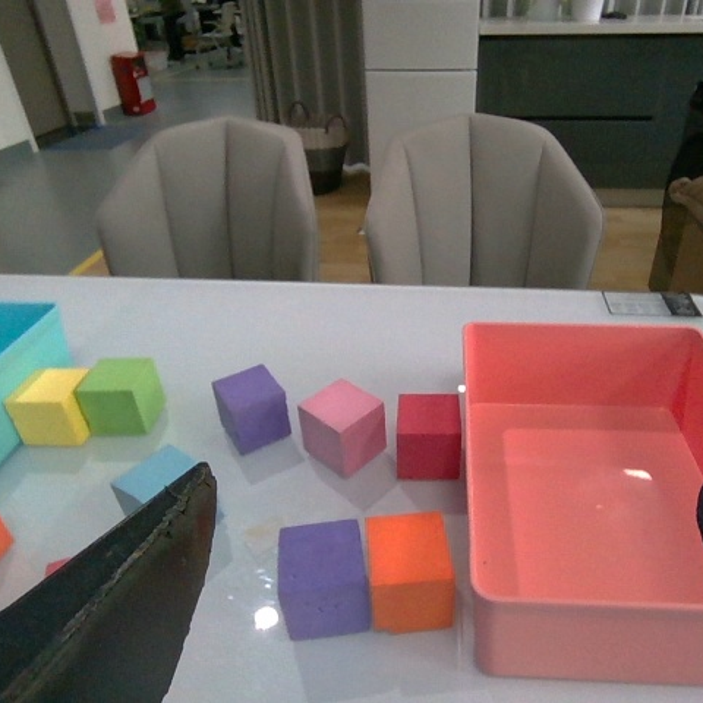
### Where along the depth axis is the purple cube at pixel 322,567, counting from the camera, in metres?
Roughly 0.410 metres.

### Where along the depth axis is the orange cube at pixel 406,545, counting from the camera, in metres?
Roughly 0.424 metres.

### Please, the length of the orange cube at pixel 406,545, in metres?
Roughly 0.083 metres.

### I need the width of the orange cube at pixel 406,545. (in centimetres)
Roughly 5.9 centimetres.

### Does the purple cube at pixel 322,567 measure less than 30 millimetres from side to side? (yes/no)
No.

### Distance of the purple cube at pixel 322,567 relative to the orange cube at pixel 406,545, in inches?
Roughly 2.4 inches.

